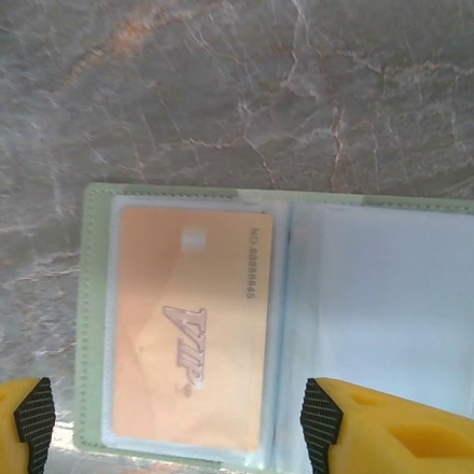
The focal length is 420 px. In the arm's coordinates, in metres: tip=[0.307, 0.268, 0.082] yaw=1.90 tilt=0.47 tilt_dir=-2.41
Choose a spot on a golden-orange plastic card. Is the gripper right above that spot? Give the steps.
Golden-orange plastic card: pixel (191, 323)
Where the gripper would land: (209, 333)
Error right in the picture ≈ -0.007 m
Error up in the picture ≈ 0.004 m
Picture right, in the arm's axes = (cos(yaw), sin(yaw)) = (cos(1.90), sin(1.90)) = (-0.323, 0.946)
Picture up, in the arm's axes = (-sin(yaw), cos(yaw)) = (-0.946, -0.323)
Move = error right × picture right + error up × picture up = -0.007 × (-0.323, 0.946) + 0.004 × (-0.946, -0.323) = (-0.002, -0.008) m
Target = tip + move = (0.307, 0.268) + (-0.002, -0.008) = (0.305, 0.260) m
Length of the move = √((-0.002)² + (-0.008)²) = 0.008 m
Lined up (within 0.02 m)? 0.008 < 0.02, so yes
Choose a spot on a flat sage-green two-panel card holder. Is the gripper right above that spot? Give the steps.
Flat sage-green two-panel card holder: pixel (282, 307)
Where the gripper would land: (209, 333)
Error right in the picture ≈ 0.025 m
Error up in the picture ≈ 0.009 m
Picture right, in the arm's axes = (cos(yaw), sin(yaw)) = (cos(1.90), sin(1.90)) = (-0.323, 0.946)
Picture up, in the arm's axes = (-sin(yaw), cos(yaw)) = (-0.946, -0.323)
Move = error right × picture right + error up × picture up = 0.025 × (-0.323, 0.946) + 0.009 × (-0.946, -0.323) = (-0.017, 0.021) m
Target = tip + move = (0.307, 0.268) + (-0.017, 0.021) = (0.290, 0.289) m
Length of the move = √((-0.017)² + 0.021²) = 0.027 m
Lined up (within 0.02 m)? 0.027 ≥ 0.02, so no
